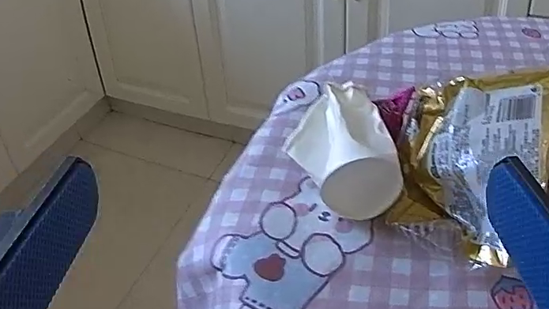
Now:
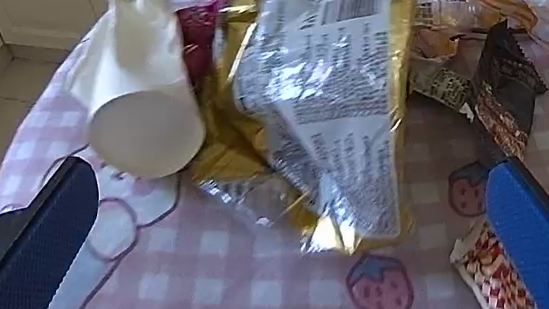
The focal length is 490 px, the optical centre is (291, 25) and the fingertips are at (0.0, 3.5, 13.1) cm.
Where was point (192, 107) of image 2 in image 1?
[399, 171]
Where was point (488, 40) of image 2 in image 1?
out of view
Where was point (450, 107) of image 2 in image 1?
out of view
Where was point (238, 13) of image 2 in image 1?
[431, 109]
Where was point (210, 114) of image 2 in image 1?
[402, 177]
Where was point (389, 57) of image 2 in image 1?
[540, 144]
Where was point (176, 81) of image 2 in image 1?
[391, 152]
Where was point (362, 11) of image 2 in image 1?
[522, 115]
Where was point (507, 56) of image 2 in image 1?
out of view
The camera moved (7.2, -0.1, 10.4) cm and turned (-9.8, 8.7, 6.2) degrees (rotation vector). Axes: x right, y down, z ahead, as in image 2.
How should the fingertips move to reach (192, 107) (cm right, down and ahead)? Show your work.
Same point in image 1: (399, 171)
Lens distortion: too large to triangulate
Depth: about 20.9 cm
Right of the camera = (x - centre x) * depth / focal length = (192 - 291) * 20.9 / 490 = -4.2 cm
Down from the camera = (y - centre y) * depth / focal length = (107 - 25) * 20.9 / 490 = 3.5 cm
Offset = (right, down, depth) - fingertips = (-4.2, 3.5, 20.9) - (0.0, 3.5, 13.1) = (-4.2, 0.0, 7.8) cm
If I closed now, would that point be between the fingertips? no
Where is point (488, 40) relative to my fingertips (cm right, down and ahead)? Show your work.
Same point in image 1: out of view, so can't triangulate
Depth: about 25.4 cm
Right of the camera: about 10.8 cm
Down from the camera: about 0.8 cm
Offset = (right, down, depth) - fingertips = (10.8, 0.8, 25.4) - (0.0, 3.5, 13.1) = (10.8, -2.7, 12.3) cm
If I closed now, would that point be between the fingertips? no
